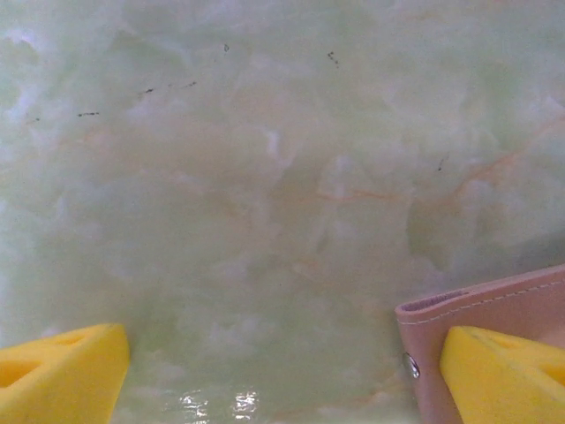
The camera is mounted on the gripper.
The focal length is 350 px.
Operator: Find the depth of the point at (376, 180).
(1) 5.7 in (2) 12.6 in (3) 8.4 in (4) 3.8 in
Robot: 4
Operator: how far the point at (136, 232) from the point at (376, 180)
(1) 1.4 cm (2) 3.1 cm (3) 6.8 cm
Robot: 3
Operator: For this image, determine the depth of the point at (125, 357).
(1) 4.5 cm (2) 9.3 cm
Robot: 2
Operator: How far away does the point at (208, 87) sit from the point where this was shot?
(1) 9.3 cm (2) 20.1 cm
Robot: 1
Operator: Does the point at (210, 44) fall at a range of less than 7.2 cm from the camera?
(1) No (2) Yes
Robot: 1
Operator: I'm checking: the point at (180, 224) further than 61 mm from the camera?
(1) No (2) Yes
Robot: 2
